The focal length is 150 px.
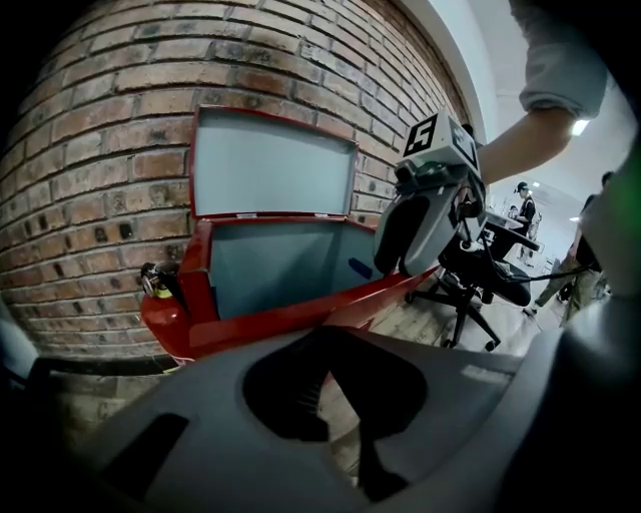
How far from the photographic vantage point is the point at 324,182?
1.147 ft

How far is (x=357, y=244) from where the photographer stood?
37.7 centimetres

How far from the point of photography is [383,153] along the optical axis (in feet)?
1.38

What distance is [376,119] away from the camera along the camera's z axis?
1.137ft

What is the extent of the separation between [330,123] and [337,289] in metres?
0.47

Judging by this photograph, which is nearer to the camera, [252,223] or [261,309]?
[252,223]

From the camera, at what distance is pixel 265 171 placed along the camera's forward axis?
270mm

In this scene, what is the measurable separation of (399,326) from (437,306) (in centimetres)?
41.9

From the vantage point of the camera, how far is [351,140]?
1.083 feet

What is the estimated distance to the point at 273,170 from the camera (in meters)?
0.28

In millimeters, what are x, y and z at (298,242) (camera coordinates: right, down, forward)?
(-58, -27, 358)

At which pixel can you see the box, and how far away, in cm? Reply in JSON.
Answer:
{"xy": [201, 282], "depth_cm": 10.0}

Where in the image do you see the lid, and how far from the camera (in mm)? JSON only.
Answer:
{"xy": [271, 161], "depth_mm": 271}

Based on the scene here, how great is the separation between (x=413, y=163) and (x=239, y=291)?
397 millimetres

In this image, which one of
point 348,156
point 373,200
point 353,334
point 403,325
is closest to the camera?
point 353,334

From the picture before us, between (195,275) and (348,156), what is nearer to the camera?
(195,275)

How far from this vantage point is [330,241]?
16.13 inches

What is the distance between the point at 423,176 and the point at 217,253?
13.66 inches

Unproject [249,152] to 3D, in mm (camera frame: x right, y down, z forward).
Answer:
(-142, -197, 243)
